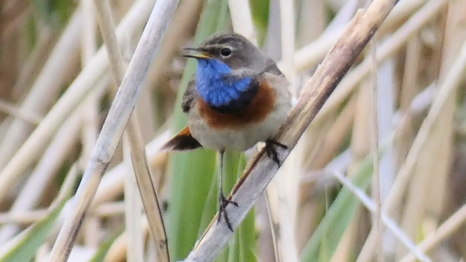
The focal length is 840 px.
<question>How much is the width of the perched bird?</question>
<answer>~6.0 cm</answer>
